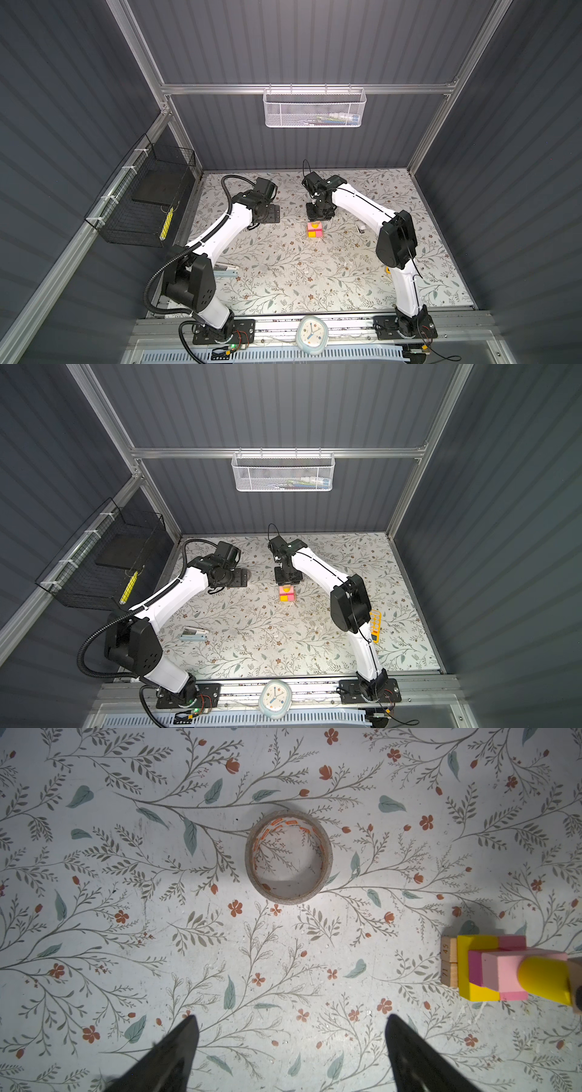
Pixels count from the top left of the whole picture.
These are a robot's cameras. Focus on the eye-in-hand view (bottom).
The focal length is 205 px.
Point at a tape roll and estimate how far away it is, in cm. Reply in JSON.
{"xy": [256, 854], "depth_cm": 23.0}
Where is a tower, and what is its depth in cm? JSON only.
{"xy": [503, 971], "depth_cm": 17.3}
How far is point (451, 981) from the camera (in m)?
0.218
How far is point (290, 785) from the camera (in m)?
0.233
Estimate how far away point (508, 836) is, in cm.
23.4
